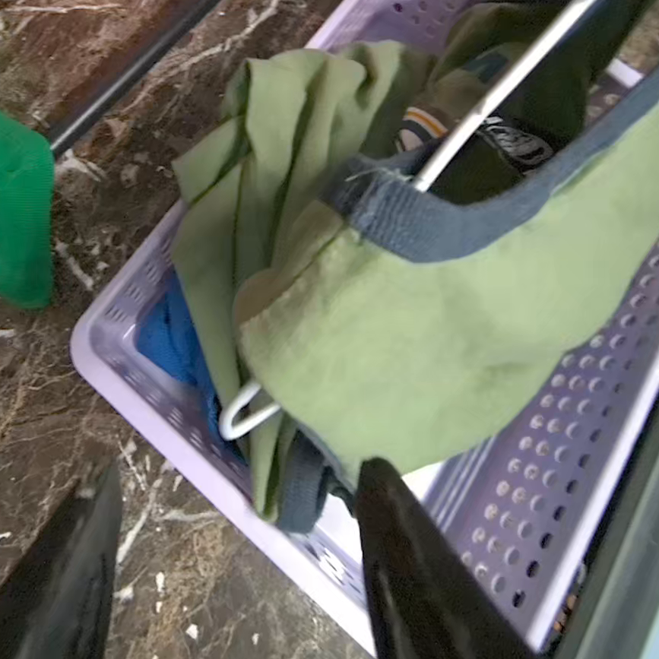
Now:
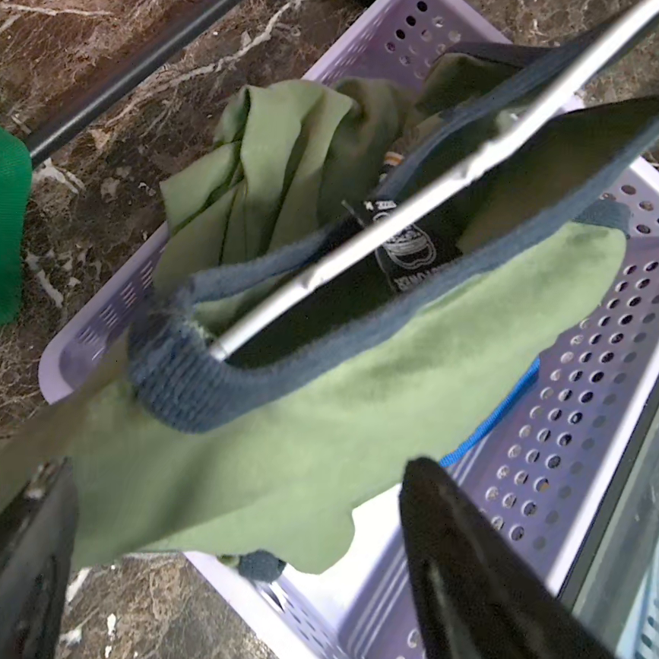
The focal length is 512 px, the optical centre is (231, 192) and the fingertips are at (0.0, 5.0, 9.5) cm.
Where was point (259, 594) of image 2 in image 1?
[297, 548]
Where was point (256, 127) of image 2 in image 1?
[259, 99]
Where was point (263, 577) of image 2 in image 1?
[300, 529]
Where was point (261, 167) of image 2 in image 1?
[268, 138]
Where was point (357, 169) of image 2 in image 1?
[365, 132]
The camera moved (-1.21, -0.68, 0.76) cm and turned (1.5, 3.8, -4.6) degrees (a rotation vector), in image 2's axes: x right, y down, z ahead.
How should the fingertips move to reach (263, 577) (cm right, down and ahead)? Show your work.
Same point in image 1: (300, 529)
Lens distortion: small
Corrected for the turn = (300, 529) rotated by (-1.5, -3.8, 4.6) degrees = (239, 550)
Parallax in y = 550 - 577 = -27 px
Pixels from centre = 550 - 192 = 358 px
Depth = (focal length × move down - pixels from centre × move ahead) / parallax = (512 × (-0.68) - 358 × 0.76) / (-27) = (-348.16 - 272.08) / (-27) = -620.24 / (-27) = 23.0 cm
Right of the camera ≈ 1.4 cm
Down from the camera ≈ 16.2 cm
From the fingertips = (right, down, depth) - fingertips = (1.4, 16.2, 23.0) - (0.0, 5.0, 9.5) = (1.4, 11.2, 13.5) cm
Between the fingers? no
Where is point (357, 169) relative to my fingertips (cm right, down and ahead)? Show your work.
Same point in image 1: (365, 132)
Lens distortion: small
Corrected for the turn = (365, 132) rotated by (-1.5, -3.8, 4.6) degrees = (333, 156)
Parallax in x = 333 - 357 = -24 px
Pixels from centre = 333 - 231 = 102 px
Depth = (focal length × move right - pixels from centre × move ahead) / parallax = (512 × (-1.21) - 102 × 0.76) / (-24) = (-619.52 - 77.52) / (-24) = -697.04 / (-24) = 29.0 cm
Right of the camera = (x - centre x) × depth / focal length = (357 - 231) × 29.0 / 512 = 7.1 cm
Down from the camera = (y - centre y) × depth / focal length = (169 - 192) × 29.0 / 512 = -1.3 cm
From the fingertips = (right, down, depth) - fingertips = (7.1, -1.3, 29.0) - (0.0, 5.0, 9.5) = (7.1, -6.3, 19.5) cm
Between the fingers? no
